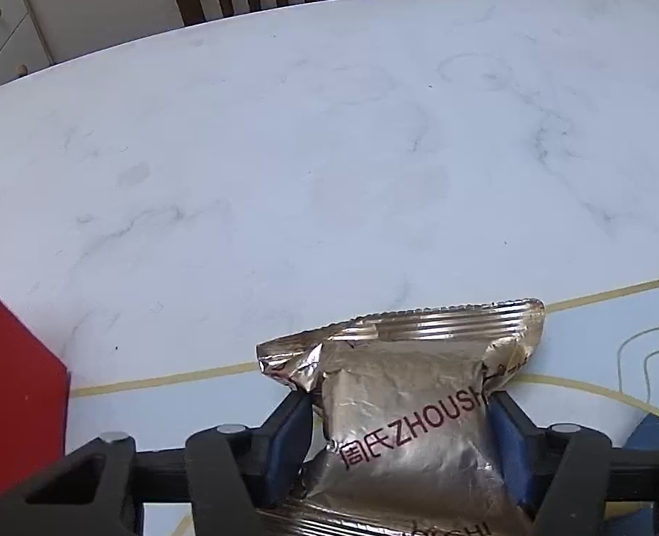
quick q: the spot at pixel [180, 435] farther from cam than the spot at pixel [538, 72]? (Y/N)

N

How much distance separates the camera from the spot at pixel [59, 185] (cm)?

Estimated at 29.5 centimeters.

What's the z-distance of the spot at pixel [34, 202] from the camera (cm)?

Depth: 29.1 centimeters.

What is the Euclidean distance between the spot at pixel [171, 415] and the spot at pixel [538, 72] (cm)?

approx 28.0 centimeters

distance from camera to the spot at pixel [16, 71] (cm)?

84.5 centimeters, roughly.

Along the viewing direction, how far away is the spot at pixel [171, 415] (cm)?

It's roughly 19.7 centimeters from the lens.

